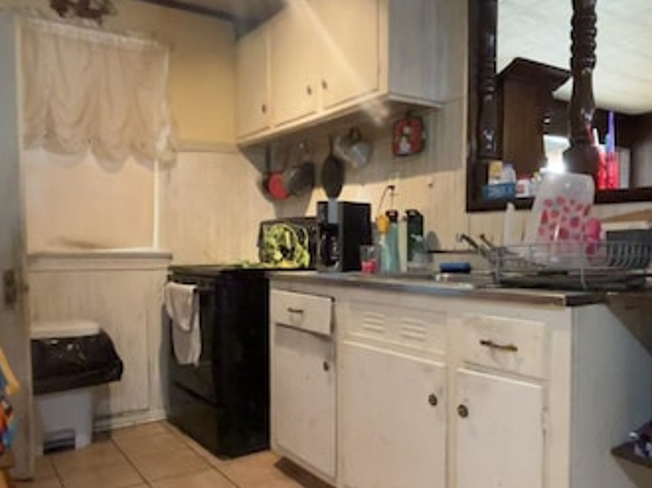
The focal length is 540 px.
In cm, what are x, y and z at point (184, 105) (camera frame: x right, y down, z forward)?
(-87, -84, 343)

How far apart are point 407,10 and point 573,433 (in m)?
1.88

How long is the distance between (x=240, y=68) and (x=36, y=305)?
1.85 m

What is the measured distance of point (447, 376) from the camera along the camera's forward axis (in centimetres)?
156

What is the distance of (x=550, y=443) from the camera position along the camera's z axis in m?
1.28

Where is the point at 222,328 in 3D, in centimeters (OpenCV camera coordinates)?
(-49, 42, 258)

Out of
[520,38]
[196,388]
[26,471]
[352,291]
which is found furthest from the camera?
[520,38]

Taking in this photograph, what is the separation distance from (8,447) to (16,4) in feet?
8.26

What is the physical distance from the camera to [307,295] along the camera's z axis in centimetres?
217

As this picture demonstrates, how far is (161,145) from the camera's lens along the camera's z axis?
329 cm

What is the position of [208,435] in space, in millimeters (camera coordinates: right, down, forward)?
(-591, 978, 2687)

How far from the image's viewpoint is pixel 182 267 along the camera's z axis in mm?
3005

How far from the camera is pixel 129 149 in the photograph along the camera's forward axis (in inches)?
128

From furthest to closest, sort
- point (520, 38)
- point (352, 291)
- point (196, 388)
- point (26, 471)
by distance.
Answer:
point (520, 38), point (196, 388), point (26, 471), point (352, 291)

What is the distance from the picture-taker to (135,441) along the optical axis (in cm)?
285

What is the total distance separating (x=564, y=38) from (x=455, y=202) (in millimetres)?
1634

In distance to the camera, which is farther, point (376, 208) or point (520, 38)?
point (520, 38)

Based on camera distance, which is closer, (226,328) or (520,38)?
(226,328)

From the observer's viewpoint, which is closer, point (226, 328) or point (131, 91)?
point (226, 328)

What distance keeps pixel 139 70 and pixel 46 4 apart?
554 mm

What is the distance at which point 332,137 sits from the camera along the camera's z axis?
3.17 metres

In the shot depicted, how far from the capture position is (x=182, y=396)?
2.99 metres

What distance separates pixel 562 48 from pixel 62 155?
10.1 ft
